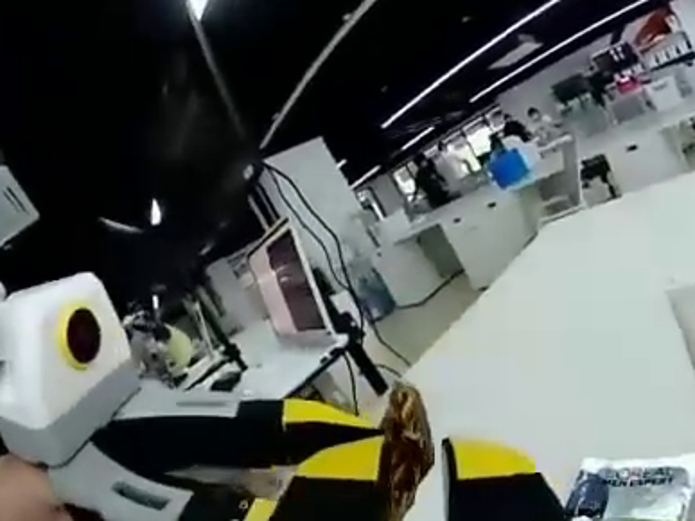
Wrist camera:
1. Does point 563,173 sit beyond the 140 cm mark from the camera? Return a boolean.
True
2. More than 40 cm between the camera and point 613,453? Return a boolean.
False
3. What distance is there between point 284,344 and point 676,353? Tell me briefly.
82.8 cm or so.
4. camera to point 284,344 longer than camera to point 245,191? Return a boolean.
True
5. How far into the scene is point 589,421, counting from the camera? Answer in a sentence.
It's about 30.3 cm away.
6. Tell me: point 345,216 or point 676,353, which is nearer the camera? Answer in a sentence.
Point 676,353 is in front.
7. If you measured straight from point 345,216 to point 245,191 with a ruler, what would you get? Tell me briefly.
roughly 409.5 cm
